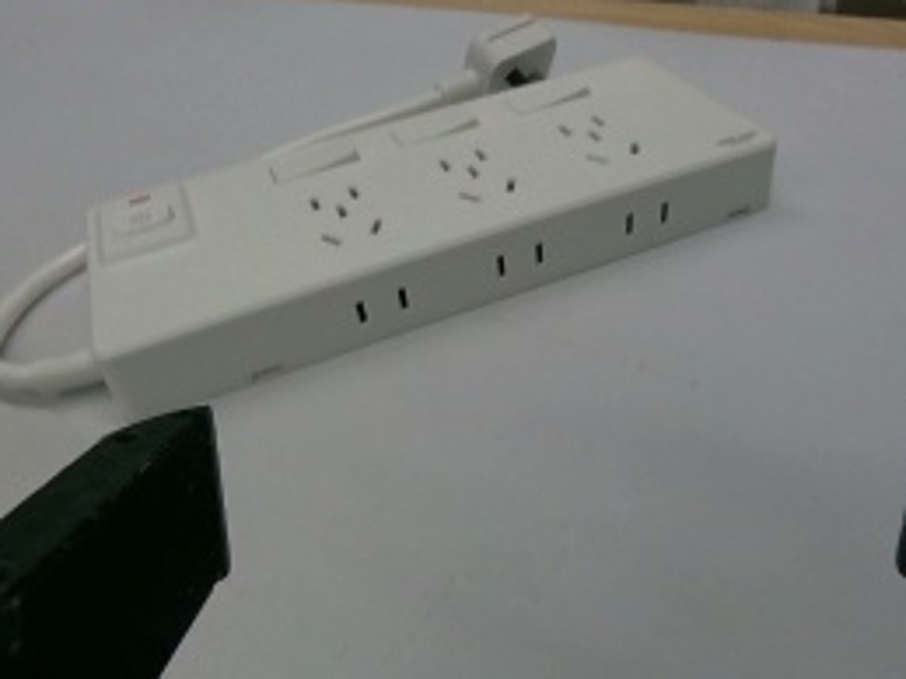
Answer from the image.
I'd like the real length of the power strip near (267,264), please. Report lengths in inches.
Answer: about 8.3 in
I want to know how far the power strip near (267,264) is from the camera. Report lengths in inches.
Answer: about 8.6 in
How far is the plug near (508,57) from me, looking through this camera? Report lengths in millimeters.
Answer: about 297 mm
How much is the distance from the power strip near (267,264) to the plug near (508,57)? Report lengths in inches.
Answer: about 5.6 in
